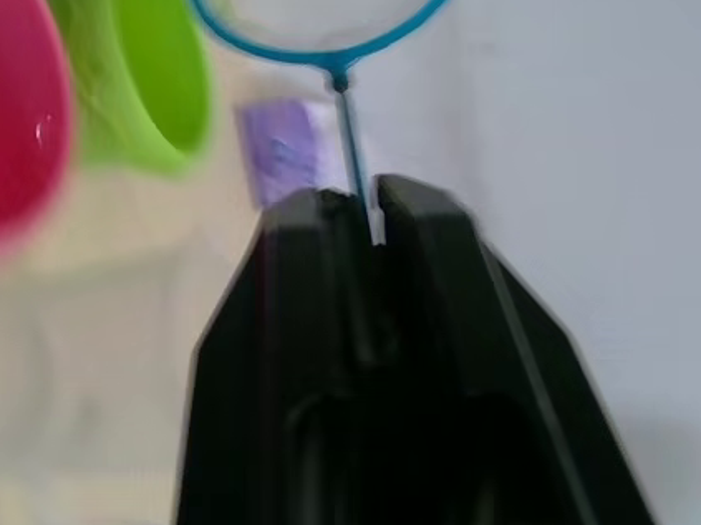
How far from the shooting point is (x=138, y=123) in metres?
0.240

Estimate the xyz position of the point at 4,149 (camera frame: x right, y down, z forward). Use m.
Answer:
(-0.112, -0.036, 0.197)

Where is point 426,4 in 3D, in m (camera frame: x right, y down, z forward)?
(0.019, -0.065, 0.161)

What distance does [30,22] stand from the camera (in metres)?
0.194

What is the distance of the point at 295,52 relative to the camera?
6.10 inches

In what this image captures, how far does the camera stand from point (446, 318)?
65 mm

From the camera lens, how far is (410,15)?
159mm

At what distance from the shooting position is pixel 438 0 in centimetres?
16.7

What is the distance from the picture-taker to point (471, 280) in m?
0.068

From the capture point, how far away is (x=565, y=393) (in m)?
0.068

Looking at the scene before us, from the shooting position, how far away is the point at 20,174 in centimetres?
19.4
